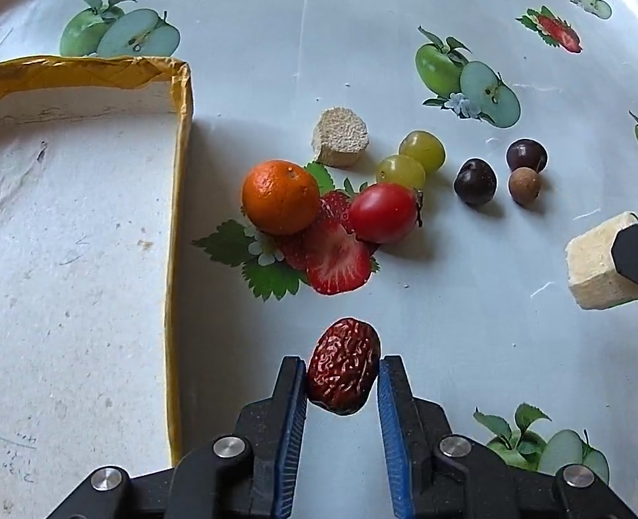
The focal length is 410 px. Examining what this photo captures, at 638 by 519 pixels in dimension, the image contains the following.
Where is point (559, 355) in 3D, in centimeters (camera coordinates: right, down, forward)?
(13.3, 5.3, 19.4)

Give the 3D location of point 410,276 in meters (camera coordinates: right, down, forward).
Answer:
(0.046, 0.008, 0.202)

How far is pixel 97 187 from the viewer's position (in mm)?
186

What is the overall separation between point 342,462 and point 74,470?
0.115m

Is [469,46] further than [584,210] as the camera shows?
Yes

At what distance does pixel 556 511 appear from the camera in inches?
2.20

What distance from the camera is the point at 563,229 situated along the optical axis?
9.25 inches

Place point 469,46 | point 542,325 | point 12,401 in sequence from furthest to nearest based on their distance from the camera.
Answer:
1. point 469,46
2. point 542,325
3. point 12,401

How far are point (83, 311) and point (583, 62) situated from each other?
0.475m

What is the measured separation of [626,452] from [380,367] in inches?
7.45

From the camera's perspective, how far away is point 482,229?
22.3 cm

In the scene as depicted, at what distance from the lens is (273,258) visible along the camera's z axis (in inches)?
7.59

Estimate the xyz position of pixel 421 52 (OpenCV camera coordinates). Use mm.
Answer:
(73, -152, 265)

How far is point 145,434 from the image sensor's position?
0.145 meters

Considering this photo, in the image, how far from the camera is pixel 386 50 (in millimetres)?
259

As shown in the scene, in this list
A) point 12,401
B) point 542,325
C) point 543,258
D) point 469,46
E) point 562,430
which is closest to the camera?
point 12,401

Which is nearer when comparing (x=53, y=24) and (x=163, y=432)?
(x=163, y=432)

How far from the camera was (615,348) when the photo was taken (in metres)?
0.201

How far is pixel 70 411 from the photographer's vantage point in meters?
0.142

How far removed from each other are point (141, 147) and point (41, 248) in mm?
75

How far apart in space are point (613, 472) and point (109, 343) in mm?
272

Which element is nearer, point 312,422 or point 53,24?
point 312,422
